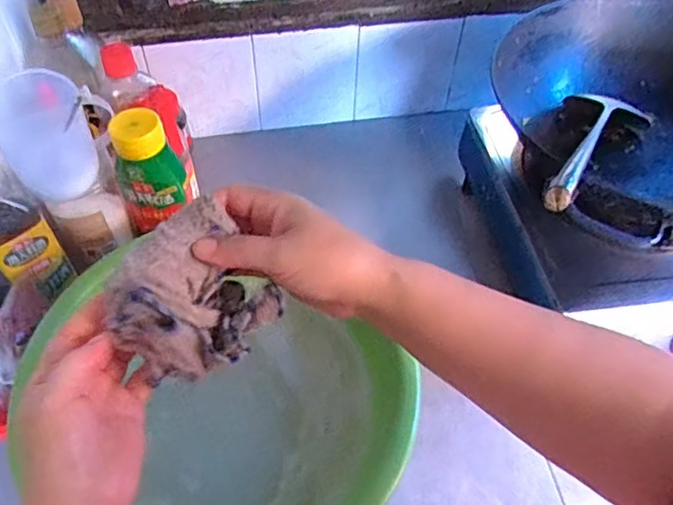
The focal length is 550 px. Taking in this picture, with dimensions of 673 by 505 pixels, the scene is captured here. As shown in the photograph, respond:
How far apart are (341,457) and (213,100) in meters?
0.528

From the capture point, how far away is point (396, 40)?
2.550 feet

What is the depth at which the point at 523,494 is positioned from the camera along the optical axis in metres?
0.545

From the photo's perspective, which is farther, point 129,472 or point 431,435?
point 431,435

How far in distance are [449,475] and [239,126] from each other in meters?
0.555

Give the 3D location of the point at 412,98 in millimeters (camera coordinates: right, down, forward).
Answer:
(114, -234, 854)

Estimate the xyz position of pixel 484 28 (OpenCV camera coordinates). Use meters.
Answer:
(0.195, -0.296, 0.751)

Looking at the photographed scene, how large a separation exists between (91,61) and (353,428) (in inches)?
19.63

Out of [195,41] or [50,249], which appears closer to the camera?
[50,249]

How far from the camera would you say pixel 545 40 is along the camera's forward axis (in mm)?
663

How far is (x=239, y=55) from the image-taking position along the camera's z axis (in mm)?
753

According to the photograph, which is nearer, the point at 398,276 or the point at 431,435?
the point at 398,276

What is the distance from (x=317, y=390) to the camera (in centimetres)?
53.6

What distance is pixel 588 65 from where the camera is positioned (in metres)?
0.681

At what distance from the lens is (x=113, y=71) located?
0.574 meters

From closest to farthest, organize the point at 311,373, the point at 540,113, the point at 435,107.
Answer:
1. the point at 311,373
2. the point at 540,113
3. the point at 435,107

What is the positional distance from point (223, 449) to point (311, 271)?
0.846 ft

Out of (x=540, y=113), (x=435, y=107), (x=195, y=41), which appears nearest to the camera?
(x=540, y=113)

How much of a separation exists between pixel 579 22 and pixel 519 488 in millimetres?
515

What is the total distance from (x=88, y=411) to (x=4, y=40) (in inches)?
18.10

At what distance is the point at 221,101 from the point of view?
2.604 ft

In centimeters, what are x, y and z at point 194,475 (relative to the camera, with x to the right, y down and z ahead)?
(-12.9, 20.3, 49.4)

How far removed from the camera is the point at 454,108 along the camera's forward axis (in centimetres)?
85.4
